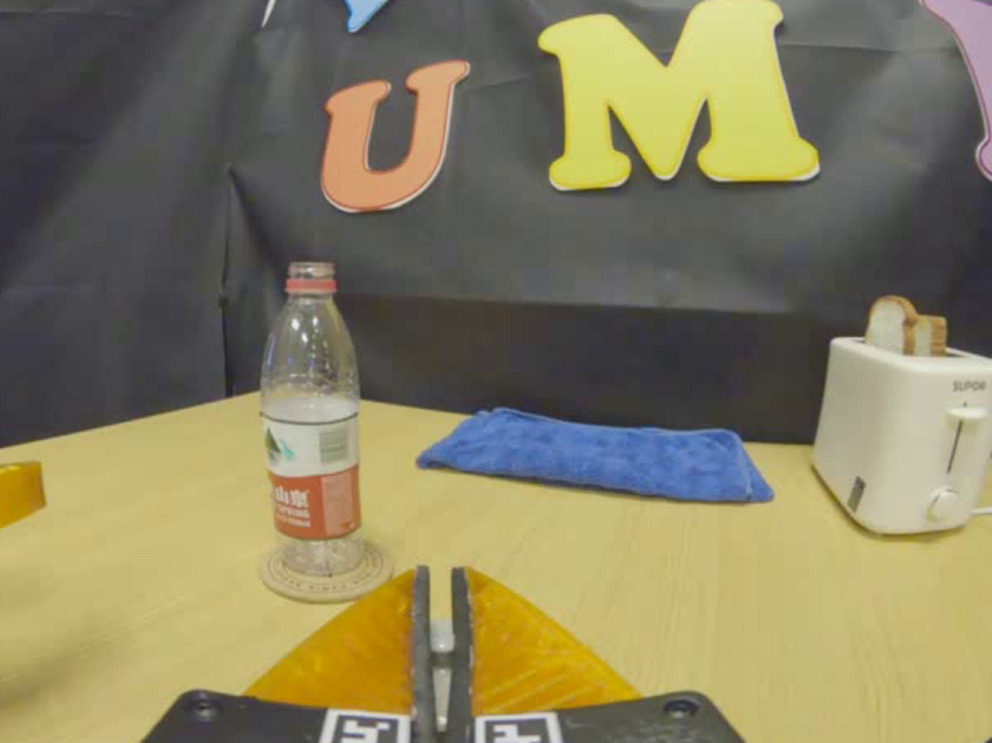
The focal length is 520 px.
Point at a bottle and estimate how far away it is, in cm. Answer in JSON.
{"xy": [310, 359], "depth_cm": 29.8}
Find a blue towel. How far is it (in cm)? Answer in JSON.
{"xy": [680, 465], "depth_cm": 48.5}
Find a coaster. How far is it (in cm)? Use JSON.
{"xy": [303, 587], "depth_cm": 29.2}
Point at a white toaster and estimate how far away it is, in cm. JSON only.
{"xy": [882, 383], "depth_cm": 31.1}
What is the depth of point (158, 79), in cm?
90.0
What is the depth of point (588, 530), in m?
0.387
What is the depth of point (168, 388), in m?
0.952
